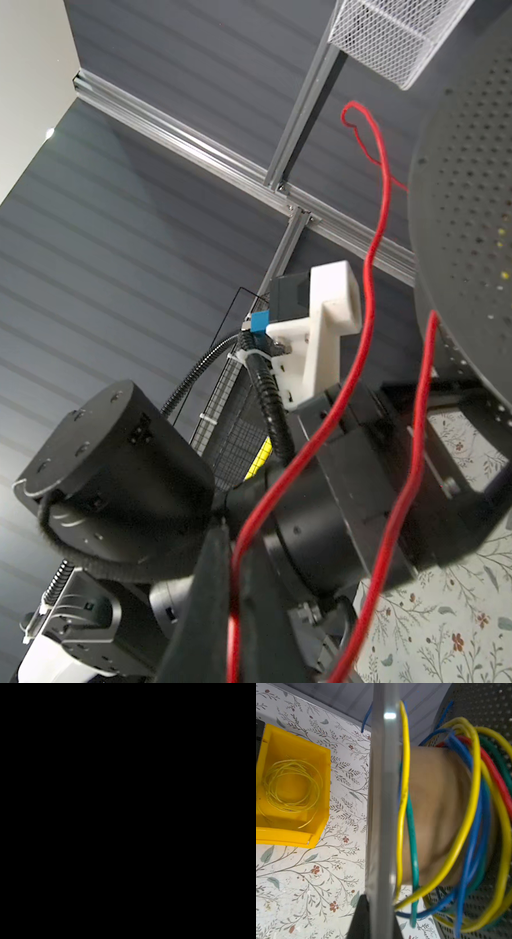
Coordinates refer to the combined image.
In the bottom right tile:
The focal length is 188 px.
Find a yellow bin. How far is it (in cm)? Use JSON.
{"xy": [278, 832], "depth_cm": 30.8}
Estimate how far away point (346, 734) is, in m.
0.542
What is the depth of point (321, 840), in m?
0.395
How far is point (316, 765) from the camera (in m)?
0.384
